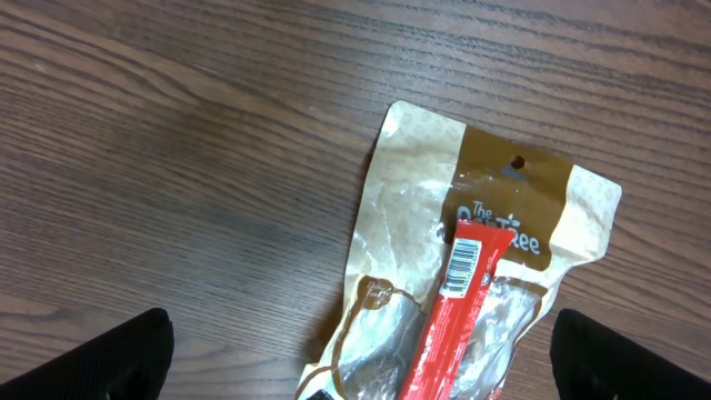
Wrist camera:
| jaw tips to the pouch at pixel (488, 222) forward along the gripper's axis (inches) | 4.0 |
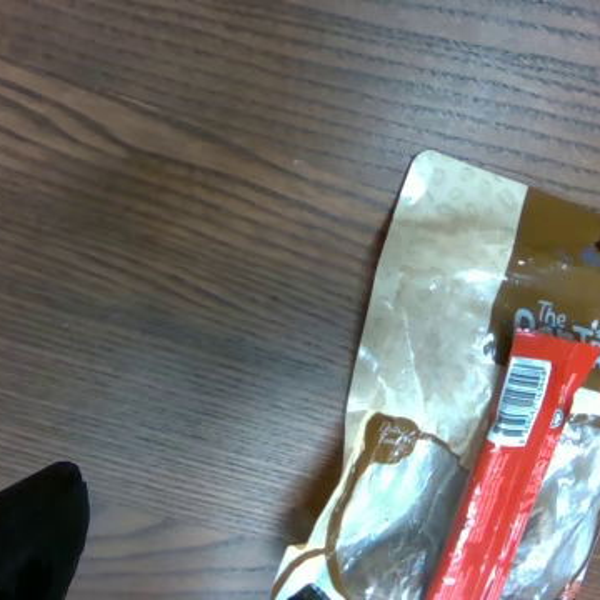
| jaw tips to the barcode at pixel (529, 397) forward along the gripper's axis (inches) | 3.2 |
